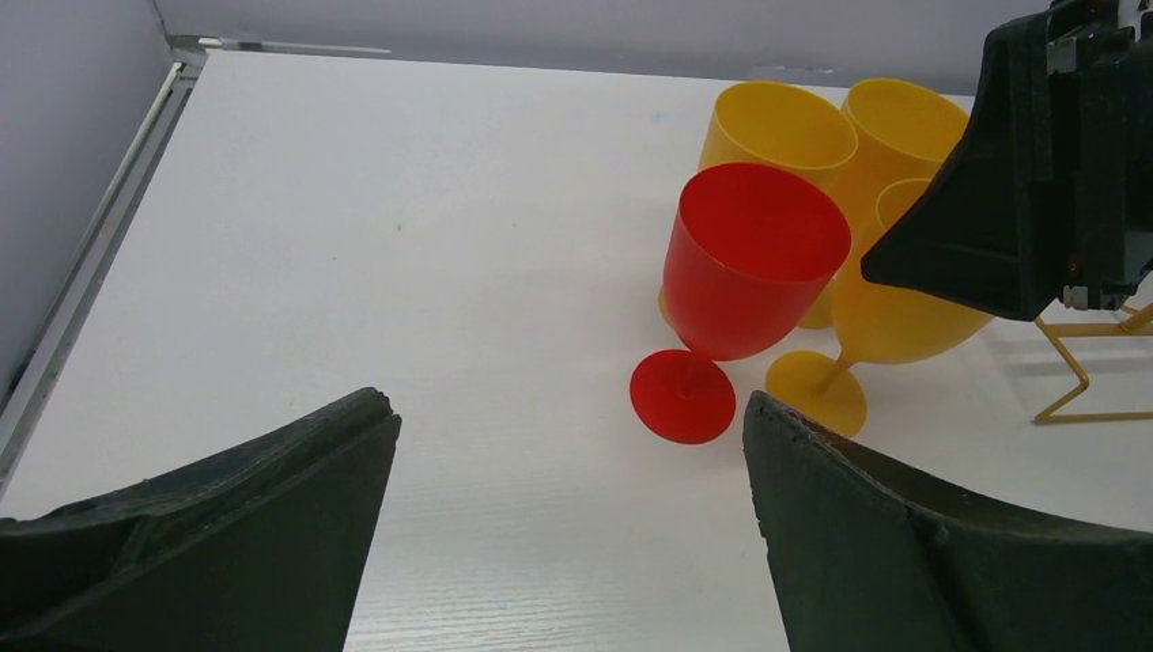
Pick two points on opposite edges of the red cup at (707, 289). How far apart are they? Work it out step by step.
Actual size ≈ 7.0 cm
Edge pixels: (666, 260), (779, 340)
Size in the image = √((779 - 666)² + (340 - 260)²) = 138 px
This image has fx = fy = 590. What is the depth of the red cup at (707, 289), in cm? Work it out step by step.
Distance from the camera = focal length × actual size / size in the image = 590 × 7.0 / 138 = 29.9 cm
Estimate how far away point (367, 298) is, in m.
0.42
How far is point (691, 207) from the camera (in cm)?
29.5
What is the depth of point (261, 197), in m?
0.47
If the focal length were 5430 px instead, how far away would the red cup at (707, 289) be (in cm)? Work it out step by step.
Distance from the camera = focal length × actual size / size in the image = 5430 × 7.0 / 138 = 275.4 cm
